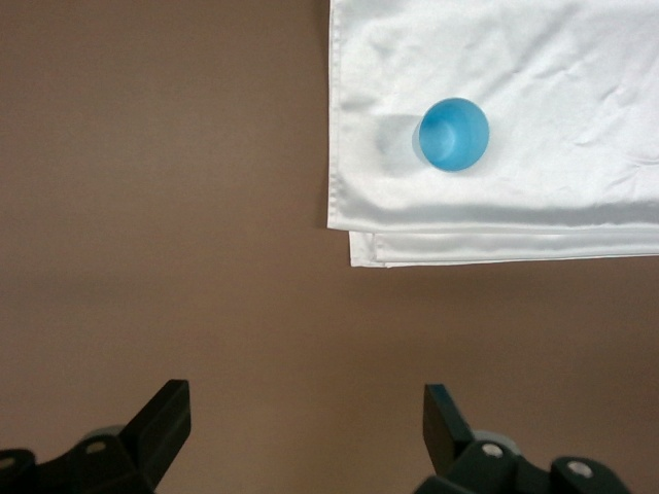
Does the blue cup lie on the left-hand or right-hand side of the gripper?
Options: right | left
=> right
distance from camera to the blue cup?
Options: 2917 mm | 437 mm | 823 mm | 1549 mm
=> 437 mm
What vertical jog, in the gripper's frame, puts the fingertips in line with the blue cup?
Options: down by 156 mm | up by 156 mm
=> up by 156 mm
